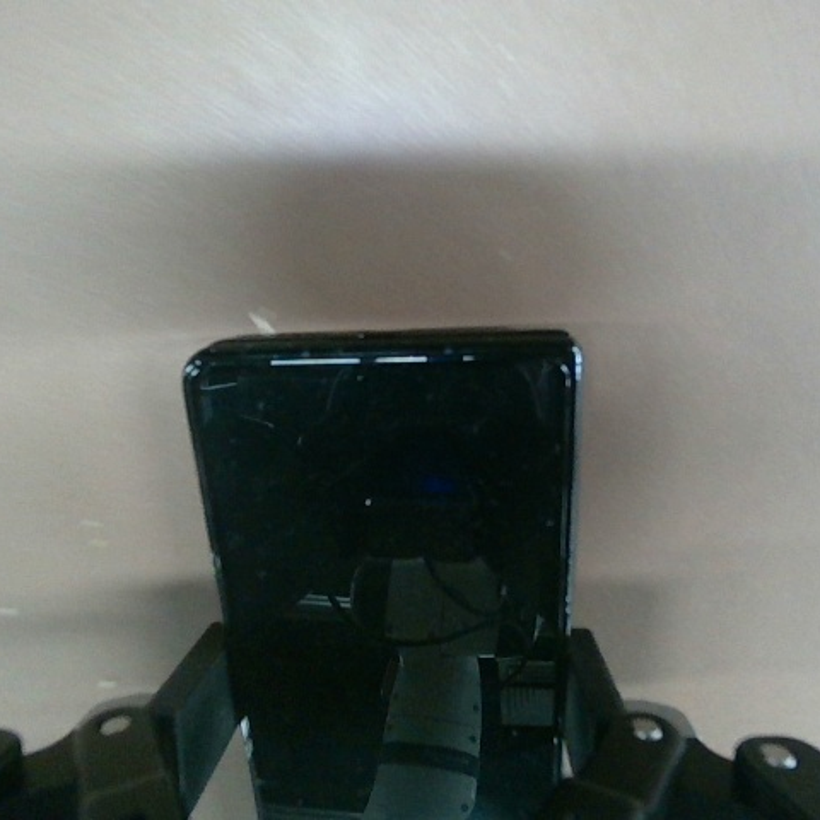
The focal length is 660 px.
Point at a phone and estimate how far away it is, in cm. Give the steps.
Position in the image: (386, 474)
Opposite edges: (217, 574), (571, 574)
Apparent span = 571 − 217 = 354 px
Actual span ≈ 6.7 cm
Distance from the camera = focal length × actual span ÷ apparent span = 660 × 6.7 ÷ 354 = 12.5 cm
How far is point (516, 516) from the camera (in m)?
0.120
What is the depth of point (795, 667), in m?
0.160
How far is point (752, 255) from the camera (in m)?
0.125
